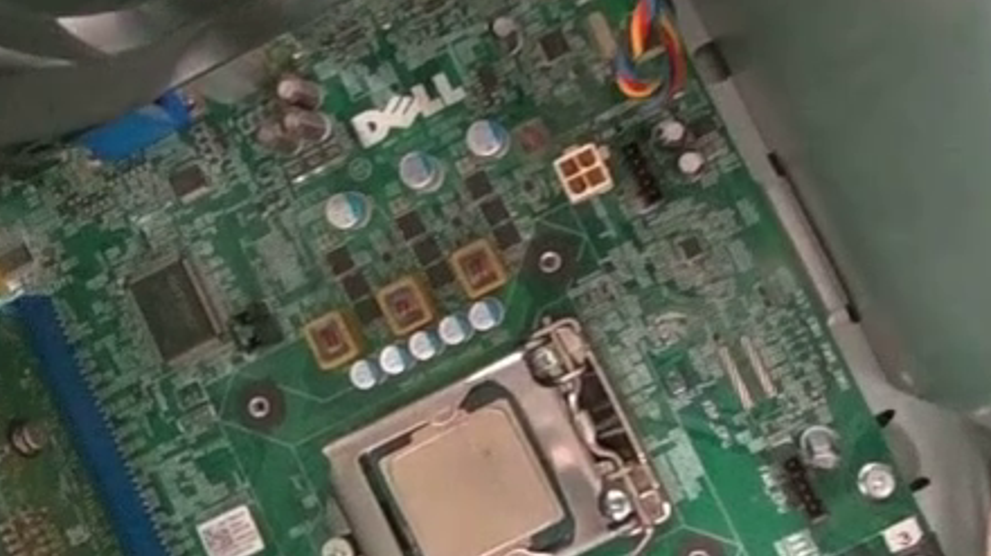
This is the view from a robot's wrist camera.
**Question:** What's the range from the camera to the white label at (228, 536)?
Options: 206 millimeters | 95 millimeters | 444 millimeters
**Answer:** 206 millimeters

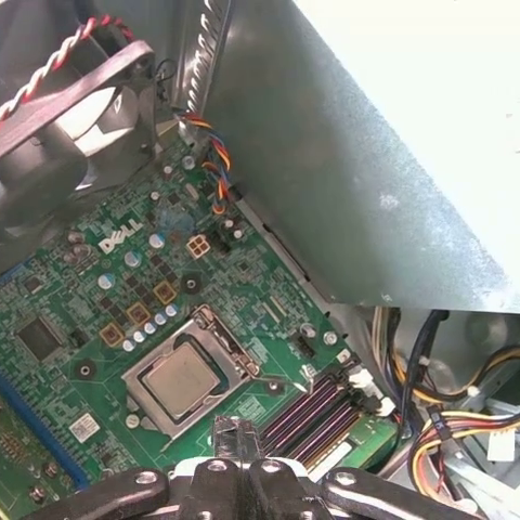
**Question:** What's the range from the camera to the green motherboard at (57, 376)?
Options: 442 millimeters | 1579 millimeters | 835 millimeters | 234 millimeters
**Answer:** 234 millimeters

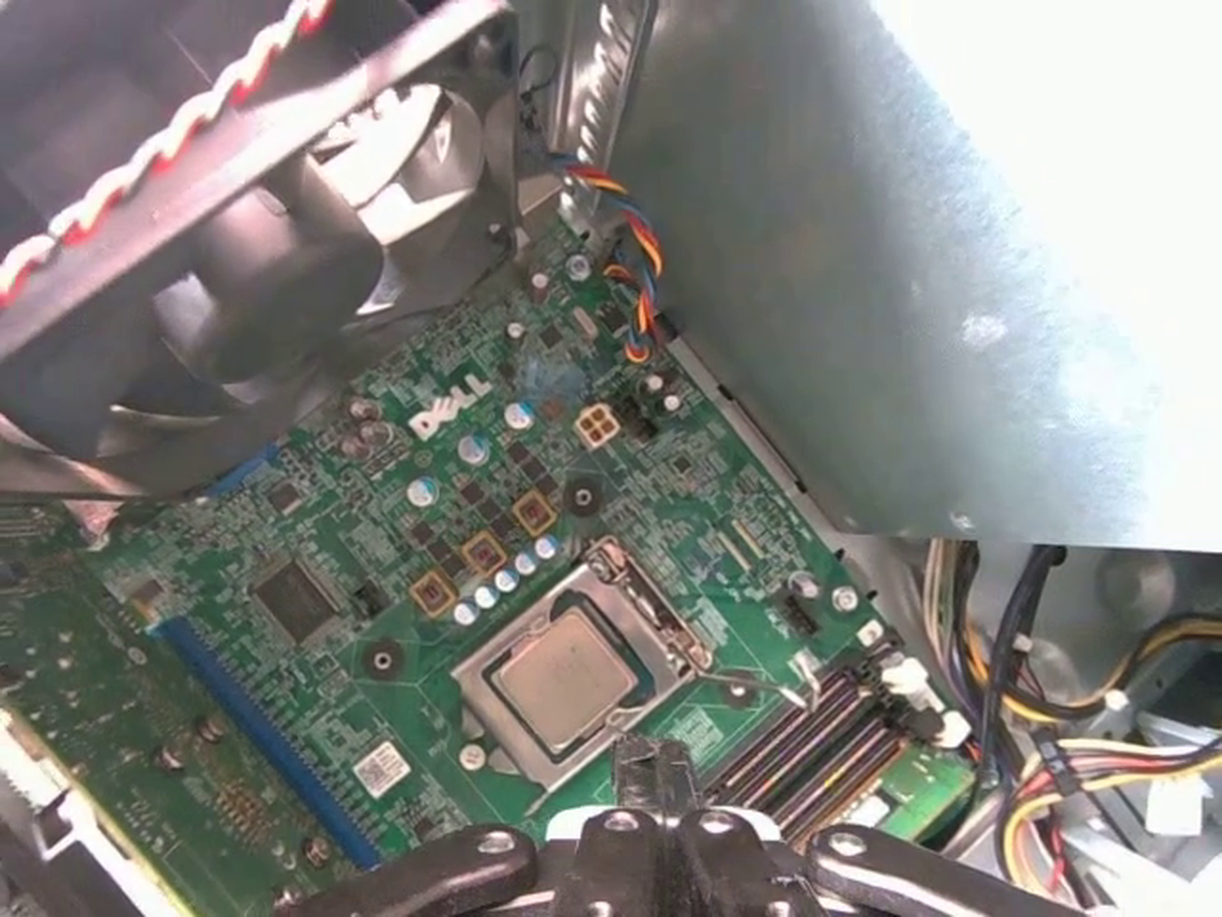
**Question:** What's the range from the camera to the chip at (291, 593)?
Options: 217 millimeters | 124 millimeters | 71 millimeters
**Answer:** 217 millimeters

